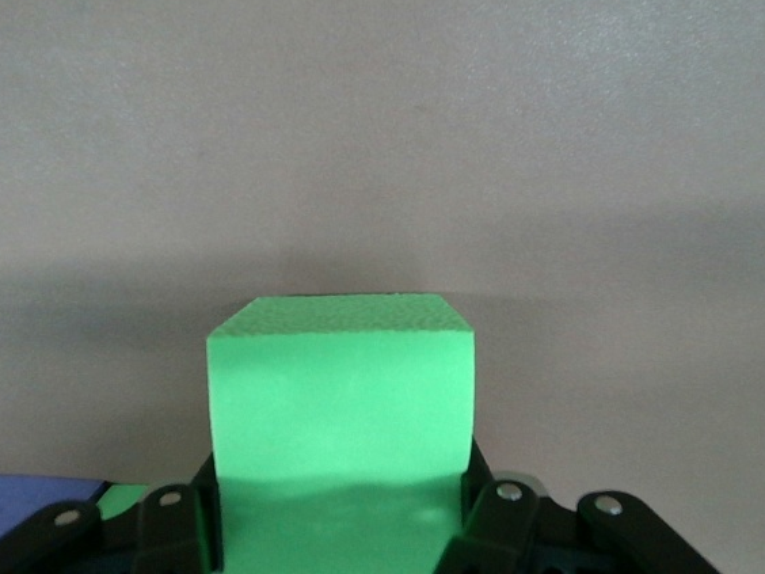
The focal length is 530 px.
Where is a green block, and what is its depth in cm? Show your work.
Position in the image: (343, 394)
Edges: (212, 434), (471, 434)
Span in the image = 471 - 212 = 259 px
Real span ≈ 5.9 cm
Depth = focal length · real span / span in the image = 530 · 5.9 / 259 = 12.1 cm
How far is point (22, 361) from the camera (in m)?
0.192
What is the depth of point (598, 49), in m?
0.173
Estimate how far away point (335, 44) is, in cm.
17.4
